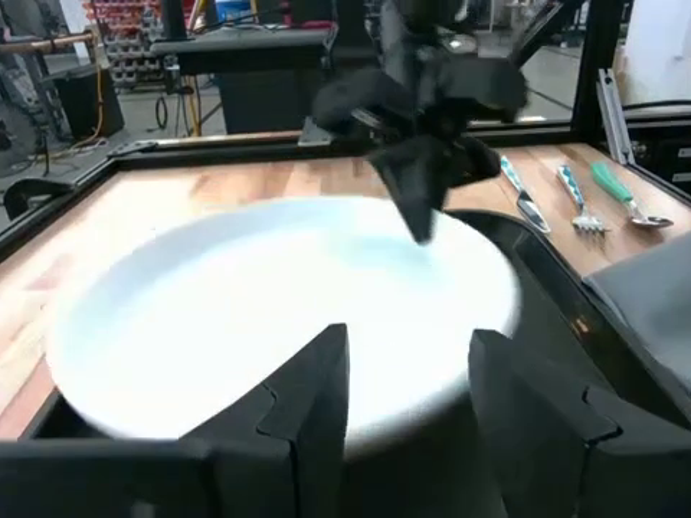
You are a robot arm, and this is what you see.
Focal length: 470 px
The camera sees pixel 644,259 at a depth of 31.9 cm.
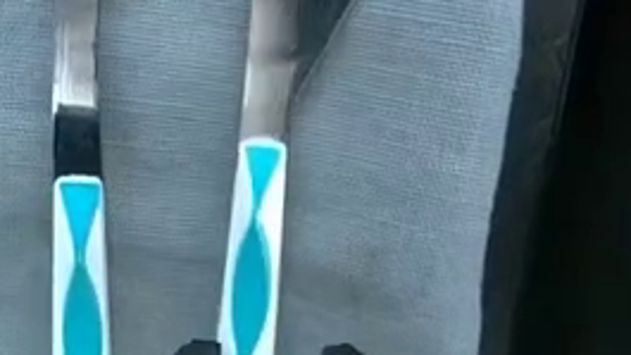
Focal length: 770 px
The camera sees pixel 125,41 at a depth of 11.3 cm.
